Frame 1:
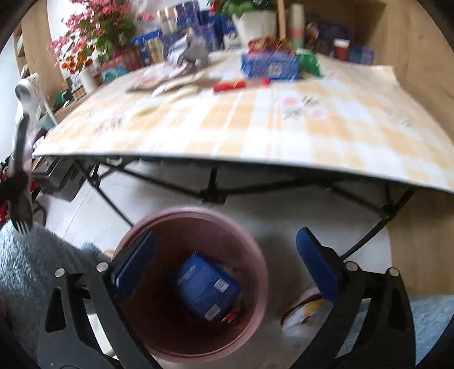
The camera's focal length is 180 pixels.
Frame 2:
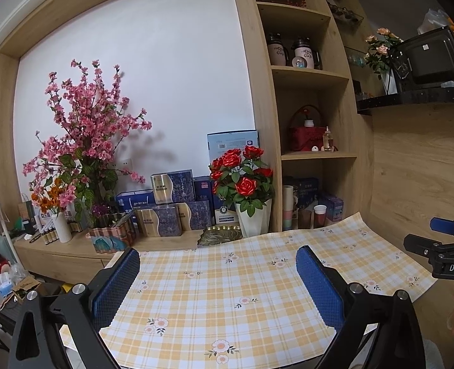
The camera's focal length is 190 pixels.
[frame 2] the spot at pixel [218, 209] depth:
106.1 centimetres
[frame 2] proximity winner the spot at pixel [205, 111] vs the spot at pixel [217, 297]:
The spot at pixel [217, 297]
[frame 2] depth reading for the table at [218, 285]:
54.3 centimetres
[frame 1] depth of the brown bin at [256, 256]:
22.5 centimetres
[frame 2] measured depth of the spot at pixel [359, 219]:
80.2 centimetres
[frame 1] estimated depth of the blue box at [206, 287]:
35.0 centimetres
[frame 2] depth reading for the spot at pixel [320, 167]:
110.5 centimetres
